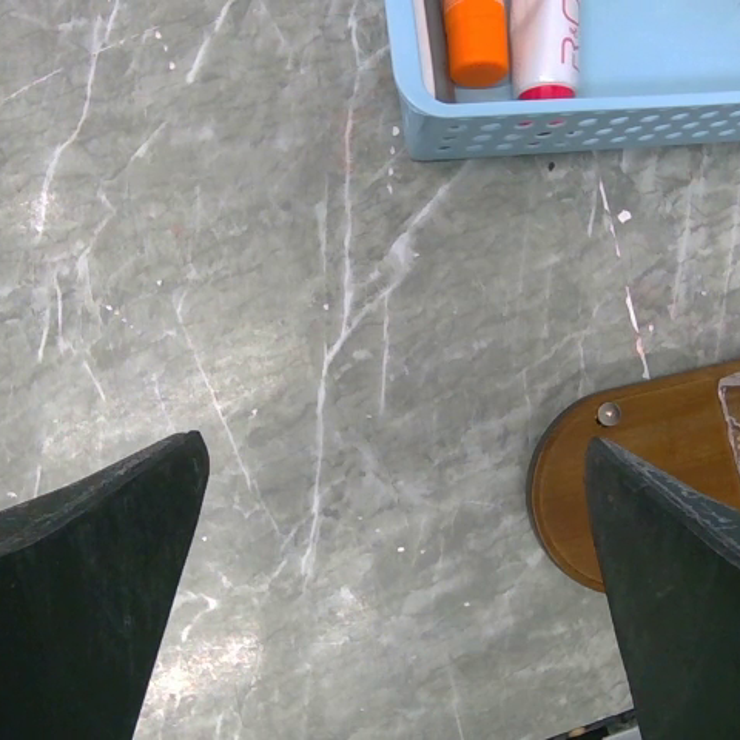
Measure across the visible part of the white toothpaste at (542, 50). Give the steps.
Actual size ~ 3.3 cm
Endpoints: (511, 50), (580, 50)
Apparent size = 580 - 511 = 69 px
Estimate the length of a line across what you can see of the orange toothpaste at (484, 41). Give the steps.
Actual size ~ 2.9 cm
Endpoints: (447, 45), (507, 40)
Apparent size = sqrt((507 - 447)**2 + (45 - 40)**2) = 60 px
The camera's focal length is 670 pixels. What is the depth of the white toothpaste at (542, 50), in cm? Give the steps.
Depth = focal length * actual size / apparent size = 670 * 3.3 / 69 = 32.0 cm
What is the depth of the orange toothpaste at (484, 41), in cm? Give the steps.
Depth = focal length * actual size / apparent size = 670 * 2.9 / 60 = 32.4 cm
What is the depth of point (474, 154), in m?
0.333
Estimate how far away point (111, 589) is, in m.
0.106
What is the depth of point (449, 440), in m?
0.337
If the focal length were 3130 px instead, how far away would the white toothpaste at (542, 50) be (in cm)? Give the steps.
Depth = focal length * actual size / apparent size = 3130 * 3.3 / 69 = 149.7 cm
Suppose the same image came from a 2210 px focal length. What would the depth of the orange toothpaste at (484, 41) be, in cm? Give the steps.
Depth = focal length * actual size / apparent size = 2210 * 2.9 / 60 = 106.8 cm
